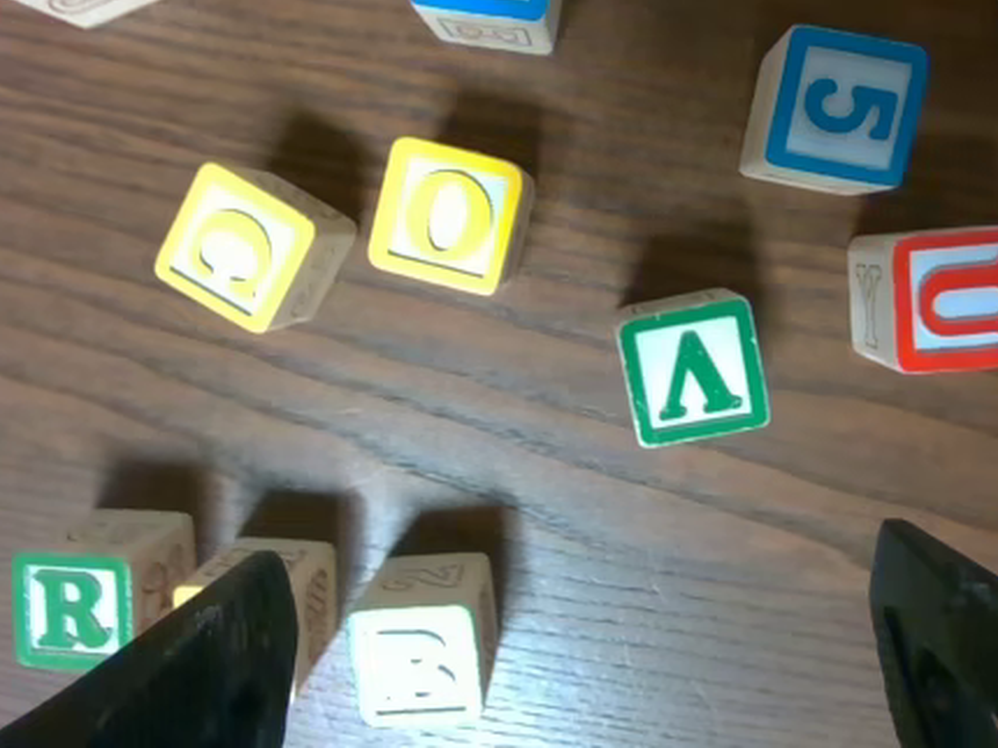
Suppose the robot is aiming for the red-faced block at (943, 282) but is positioned above the yellow cube at (256, 245) by mistake. To fix this, should it move right or left?
A: right
B: left
Answer: A
With x increasing rightward, is the step dx from the image centre to the yellow cube at (256, 245) positive?
A: yes
B: no
Answer: B
